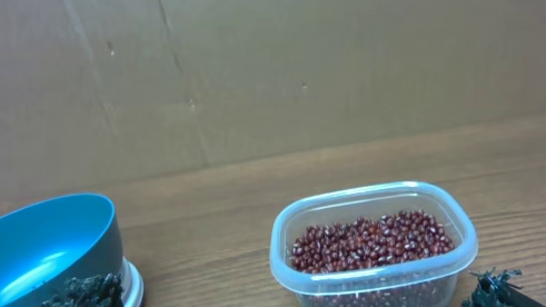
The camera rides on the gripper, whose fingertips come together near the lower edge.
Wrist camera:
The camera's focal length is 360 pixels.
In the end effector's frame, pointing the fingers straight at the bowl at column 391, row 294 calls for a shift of 68 millimeters to the right and 126 millimeters down.
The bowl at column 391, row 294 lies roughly 192 millimeters from the fingertips.
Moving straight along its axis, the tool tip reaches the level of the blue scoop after 239 millimeters.
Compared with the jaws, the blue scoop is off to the left.
